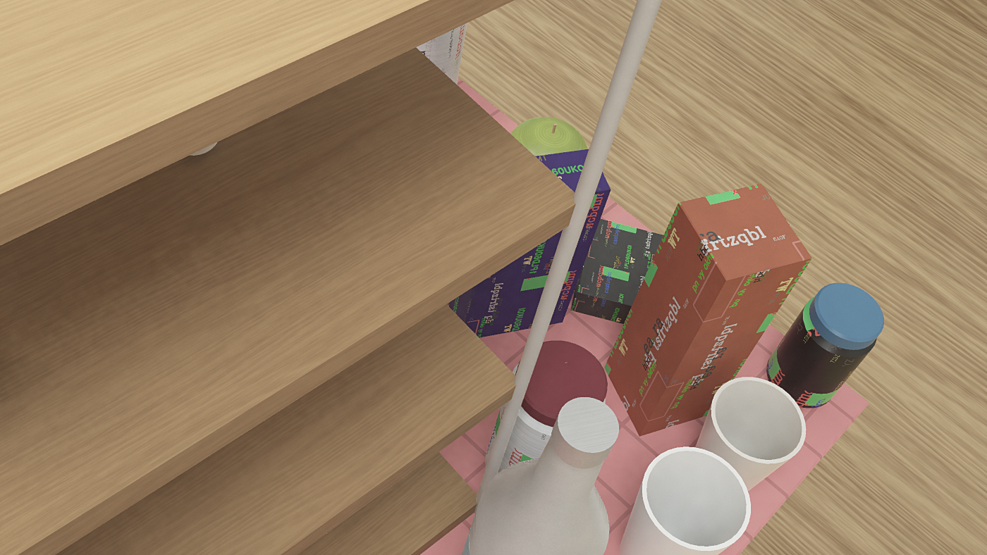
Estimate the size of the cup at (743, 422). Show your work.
Real size ≈ 7.1 cm
Endpoints: (713, 397), (788, 459)
Size in the image = sqrt((788 - 713)^2 + (459 - 397)^2) = 97 px
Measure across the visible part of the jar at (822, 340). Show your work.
Real size ≈ 6.0 cm
Endpoints: (796, 319), (856, 368)
Size in the image = sqrt((856 - 796)^2 + (368 - 319)^2) = 77 px
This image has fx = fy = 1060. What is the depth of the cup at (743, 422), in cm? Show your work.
Distance from the camera = focal length * real size / size in the image = 1060 * 7.1 / 97 = 77.6 cm
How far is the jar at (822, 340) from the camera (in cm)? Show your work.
Distance from the camera = focal length * real size / size in the image = 1060 * 6.0 / 77 = 82.6 cm
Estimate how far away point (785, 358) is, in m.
0.870
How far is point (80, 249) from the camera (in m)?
0.450
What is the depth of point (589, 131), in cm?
207.9
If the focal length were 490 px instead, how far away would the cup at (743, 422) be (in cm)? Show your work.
Distance from the camera = focal length * real size / size in the image = 490 * 7.1 / 97 = 35.9 cm
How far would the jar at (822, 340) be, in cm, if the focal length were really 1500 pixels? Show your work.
Distance from the camera = focal length * real size / size in the image = 1500 * 6.0 / 77 = 116.9 cm
